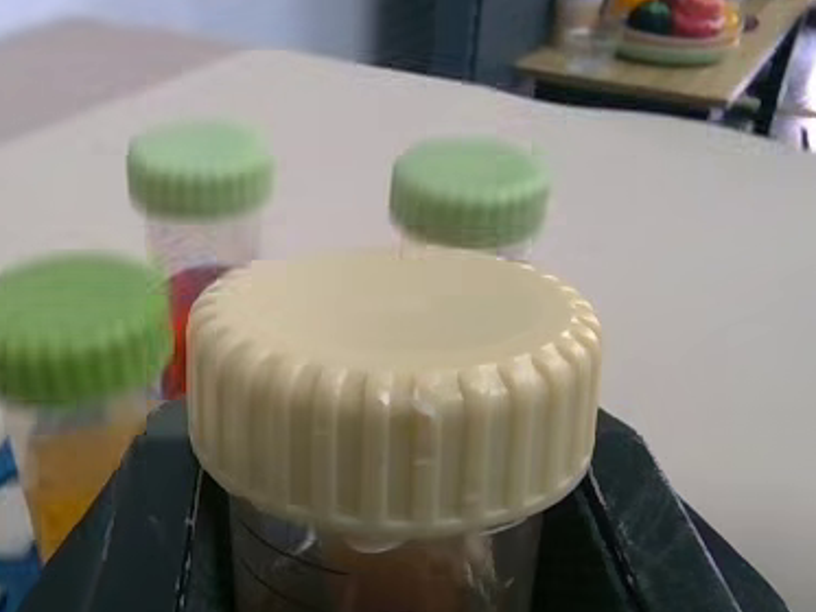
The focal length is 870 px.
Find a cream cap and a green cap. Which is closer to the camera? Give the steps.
Cream cap: pixel (386, 394), depth ≈ 5.7 cm
Green cap: pixel (71, 328), depth ≈ 13.9 cm
Depths: 5.7 < 13.9
Closer: cream cap
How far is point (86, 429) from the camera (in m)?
0.147
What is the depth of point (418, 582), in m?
0.065
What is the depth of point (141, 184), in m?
0.199
